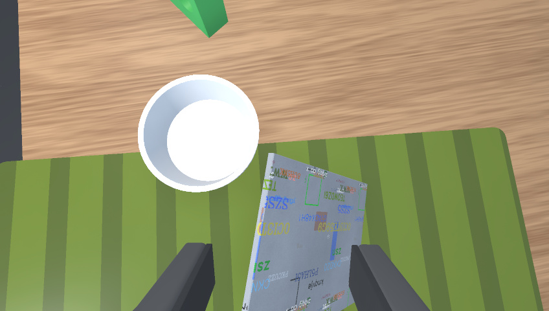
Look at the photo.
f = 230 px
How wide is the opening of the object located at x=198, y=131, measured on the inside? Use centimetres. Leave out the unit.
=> 9.9
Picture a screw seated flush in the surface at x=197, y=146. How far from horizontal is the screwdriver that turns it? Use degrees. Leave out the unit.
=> 90
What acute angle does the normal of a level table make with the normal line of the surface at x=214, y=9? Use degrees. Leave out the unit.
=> 90
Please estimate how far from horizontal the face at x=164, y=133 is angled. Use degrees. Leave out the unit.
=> 76
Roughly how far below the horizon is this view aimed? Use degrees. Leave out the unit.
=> 82
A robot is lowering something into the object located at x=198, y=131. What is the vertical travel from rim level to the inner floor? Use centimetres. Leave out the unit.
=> 3.5
